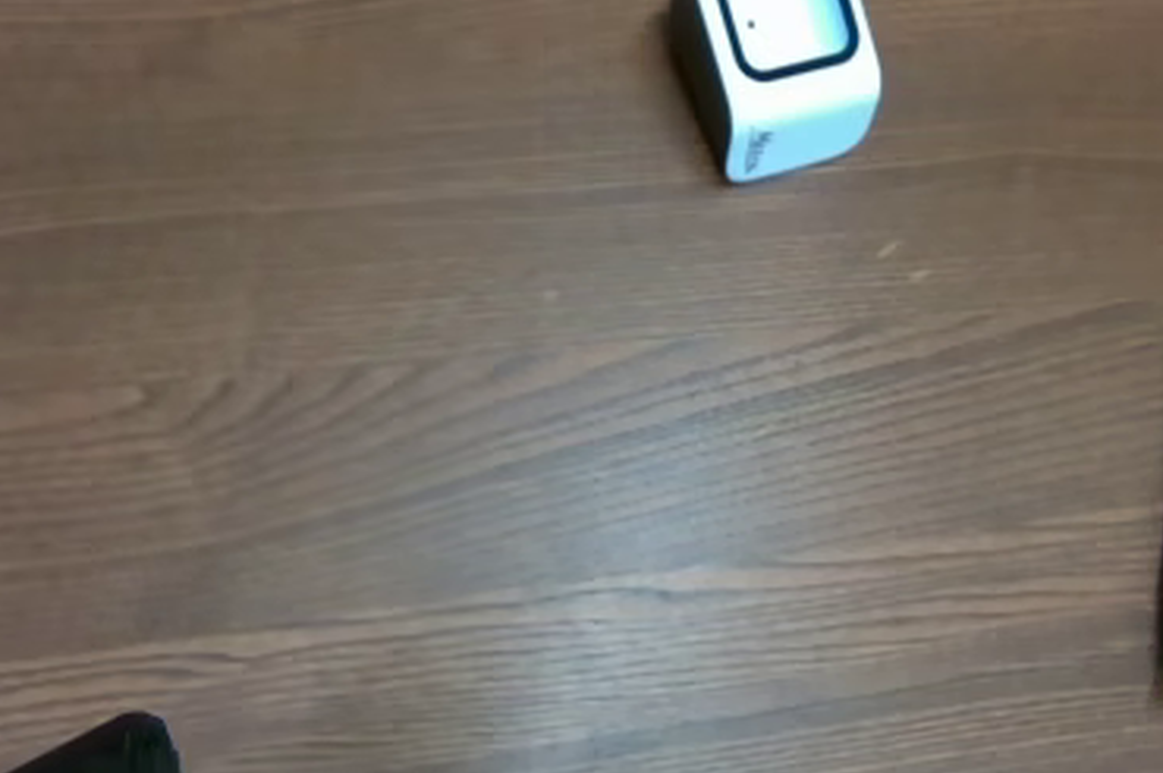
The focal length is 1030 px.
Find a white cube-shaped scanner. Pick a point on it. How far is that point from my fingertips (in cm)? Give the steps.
Where the fingertips would meet: pixel (689, 772), depth ≈ 9.5 cm
White cube-shaped scanner: pixel (768, 26), depth ≈ 52.6 cm
Ahead = object depth − fingertip depth = 52.6 − 9.5 = 43.1 cm
Right of the fingertips ≈ 3.6 cm
Down from the fingertips ≈ -23.2 cm
Distance = √(ahead² + right² + down²) = √(43.1² + 3.6² + (-23.2)²) = 49.1 cm
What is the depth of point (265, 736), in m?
0.45
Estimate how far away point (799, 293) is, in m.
0.56
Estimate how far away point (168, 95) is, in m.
0.54
